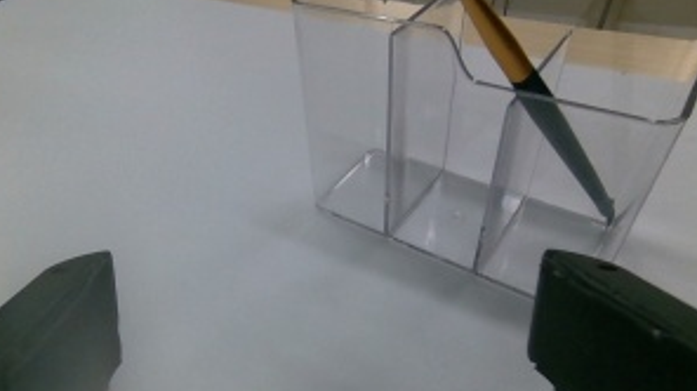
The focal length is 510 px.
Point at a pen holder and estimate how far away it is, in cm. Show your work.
Position in the image: (441, 170)
Opposite edges: (307, 112), (674, 140)
Size in the image = √((674 − 307)² + (140 − 112)²) = 368 px
Physical size ≈ 12.4 cm
Distance = focal length × physical size ÷ size in the image = 510 × 12.4 ÷ 368 = 17.2 cm
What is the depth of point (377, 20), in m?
0.17
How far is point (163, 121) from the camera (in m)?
0.33
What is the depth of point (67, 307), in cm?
7.5
